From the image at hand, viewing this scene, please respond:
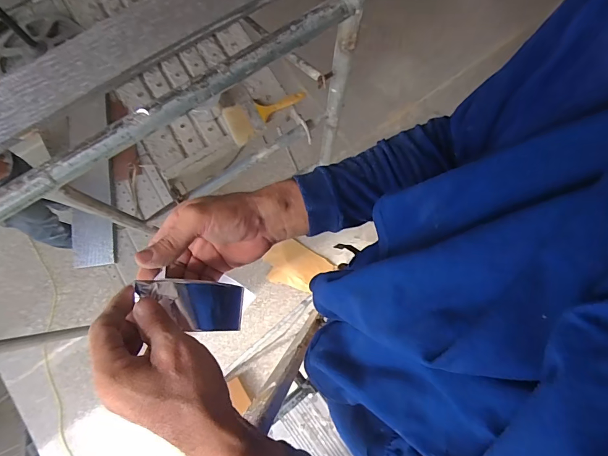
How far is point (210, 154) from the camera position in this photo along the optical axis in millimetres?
967

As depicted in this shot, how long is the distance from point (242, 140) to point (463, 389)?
0.858m

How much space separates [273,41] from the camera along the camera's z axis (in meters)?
0.580

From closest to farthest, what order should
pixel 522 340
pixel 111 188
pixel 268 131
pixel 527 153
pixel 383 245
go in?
pixel 522 340
pixel 527 153
pixel 383 245
pixel 268 131
pixel 111 188

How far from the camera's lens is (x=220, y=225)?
1.106ft

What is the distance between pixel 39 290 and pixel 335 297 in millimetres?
2400

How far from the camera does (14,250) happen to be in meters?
2.085

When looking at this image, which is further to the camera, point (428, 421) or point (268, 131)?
point (268, 131)

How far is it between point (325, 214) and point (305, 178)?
42 mm

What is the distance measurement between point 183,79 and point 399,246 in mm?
911

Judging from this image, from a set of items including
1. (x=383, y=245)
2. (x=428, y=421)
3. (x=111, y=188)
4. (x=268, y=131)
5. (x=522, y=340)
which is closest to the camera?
(x=522, y=340)

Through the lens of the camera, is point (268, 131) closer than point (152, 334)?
No

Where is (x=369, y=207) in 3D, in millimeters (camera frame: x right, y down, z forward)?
(70, -22, 388)

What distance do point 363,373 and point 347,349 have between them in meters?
0.031

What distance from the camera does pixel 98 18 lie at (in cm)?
103.8

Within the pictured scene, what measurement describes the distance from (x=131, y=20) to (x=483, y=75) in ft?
7.427

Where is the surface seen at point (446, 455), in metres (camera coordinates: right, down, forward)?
(0.078, 0.125, 0.199)

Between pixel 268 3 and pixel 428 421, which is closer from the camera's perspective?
pixel 428 421

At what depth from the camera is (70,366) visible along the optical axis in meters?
2.022

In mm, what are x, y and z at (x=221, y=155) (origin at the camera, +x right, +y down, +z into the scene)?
(-222, -195, 979)

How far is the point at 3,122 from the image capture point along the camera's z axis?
3.068 ft

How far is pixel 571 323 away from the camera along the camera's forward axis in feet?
0.432

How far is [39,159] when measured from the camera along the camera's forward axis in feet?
5.863
